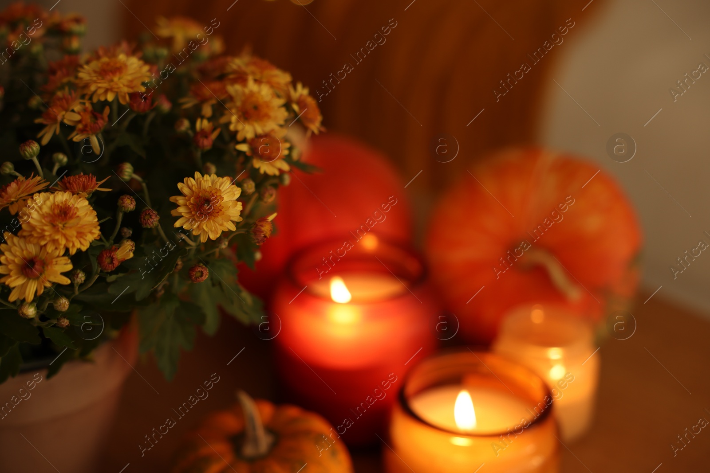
Q1. Let's figure out how wide the green leaf at (169, 330) is. Report lengths in inches. Tell me briefly.
A1. Somewhere near 1.1 in.

Q2. narrower than 4 in, the orange pumpkin at (533, 240)?
A2. no

Q3. gripper aperture needed for the candle flame at (464, 411)? Report lengths in inches. Tell me briefly.
A3. I'd say 0.5 in.

Q4. is the glass candle jar at (353, 330) thinner than 9.3 in across
A4. yes

Q5. How long would a straight line from the candle flame at (464, 411) to the glass candle jar at (353, 330) be? Report lengths in inches. Tell me briefly.
A5. roughly 3.2 in

Q6. how long is the candle flame at (464, 411) actually, not in the image
Report lengths in inches. Tell me briefly.
A6. 0.9 in or so.

Q7. For this image, determine the depth of the orange pumpkin at (533, 240). Report lengths in inches. Tell me briefly.
A7. Close to 23.6 in.

Q8. What's farther from the viewpoint: the glass candle jar at (353, 330) or the green leaf at (169, 330)? Tell me briefly.
A8. The glass candle jar, I'd say.

